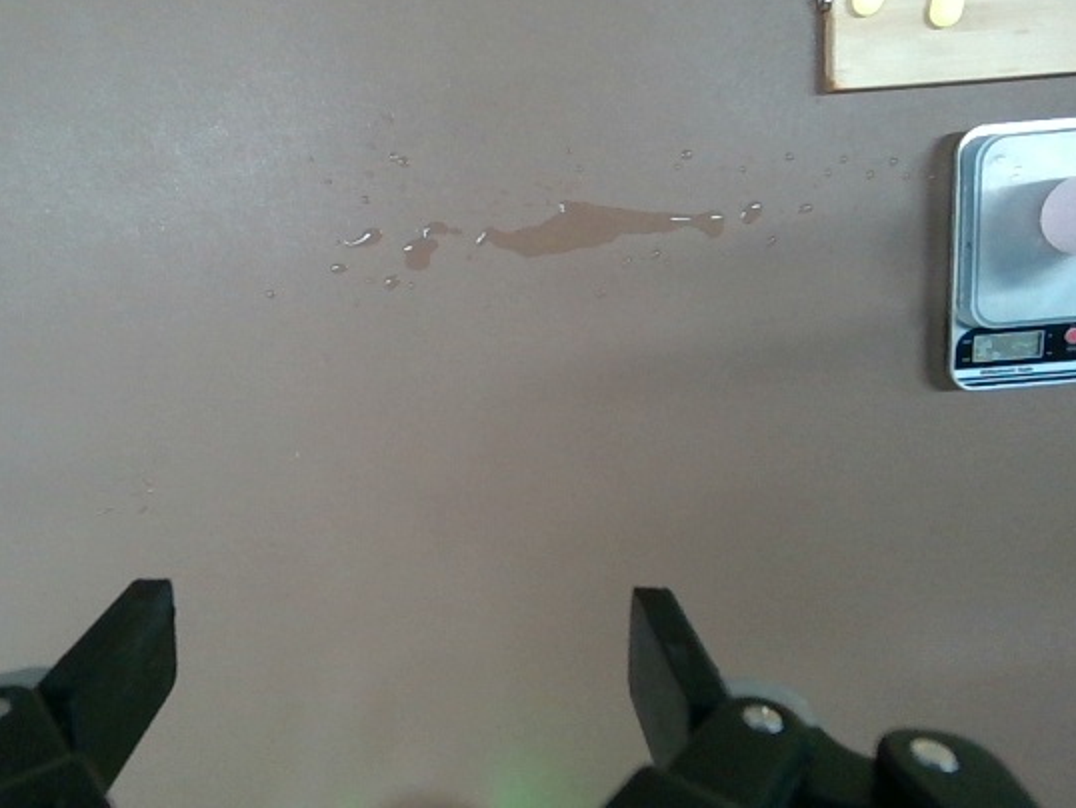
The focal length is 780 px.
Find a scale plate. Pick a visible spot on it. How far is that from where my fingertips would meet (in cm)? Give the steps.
Where the fingertips would meet: pixel (403, 629), depth ≈ 16.4 cm
Scale plate: pixel (1017, 287), depth ≈ 57.4 cm
Forward = object depth − fingertip depth = 57.4 − 16.4 = 41.0 cm
Right of the fingertips ≈ 43.3 cm
Down from the fingertips ≈ -9.9 cm
Straight-line distance = √(forward² + right² + down²) = √(41.0² + 43.3² + (-9.9)²) = 60.4 cm
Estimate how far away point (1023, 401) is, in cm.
63.0
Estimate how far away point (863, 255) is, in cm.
60.8
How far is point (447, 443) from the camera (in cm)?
63.3
